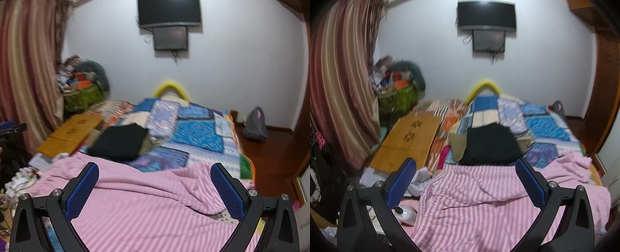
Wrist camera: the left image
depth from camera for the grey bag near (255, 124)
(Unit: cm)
127.0 cm.
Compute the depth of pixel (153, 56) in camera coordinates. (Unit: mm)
1476 mm.
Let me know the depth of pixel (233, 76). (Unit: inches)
52.8 in.
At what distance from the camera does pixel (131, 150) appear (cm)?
53.7 cm.
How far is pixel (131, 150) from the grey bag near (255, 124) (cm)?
149.1 cm.
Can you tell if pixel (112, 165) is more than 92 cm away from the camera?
No.
